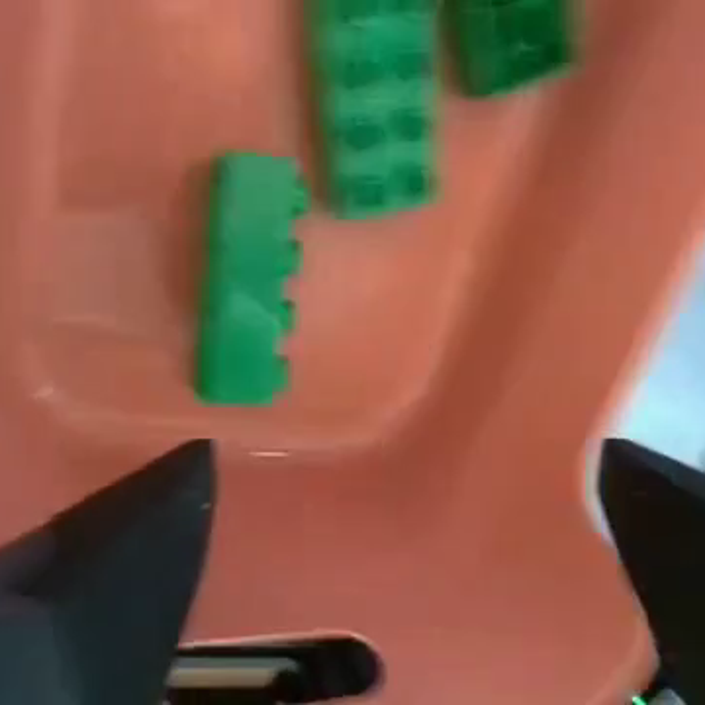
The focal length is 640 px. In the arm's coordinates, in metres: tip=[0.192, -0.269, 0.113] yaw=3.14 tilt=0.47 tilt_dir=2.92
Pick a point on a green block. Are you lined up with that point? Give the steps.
Green block: pixel (251, 281)
Going straight down, the gripper lands at: (222, 286)
Offset right in the image ≈ 0.009 m
Offset up in the image ≈ 0.000 m
Image right, in the arm's axes = (cos(yaw), sin(yaw)) = (cos(3.14), sin(3.14)) = (-1.000, 0.002)
Image up, in the arm's axes = (-sin(yaw), cos(yaw)) = (-0.002, -1.000)
Move = offset right × image right + offset up × image up = 0.009 × (-1.000, 0.002) + 0.000 × (-0.002, -1.000) = (-0.009, 0.000) m
Goal = tip + move = (0.192, -0.269) + (-0.009, 0.000) = (0.183, -0.269) m
Distance to move = √((-0.009)² + 0.000²) = 0.009 m
Lined up (within 0.02 m)? 0.009 < 0.02, so yes
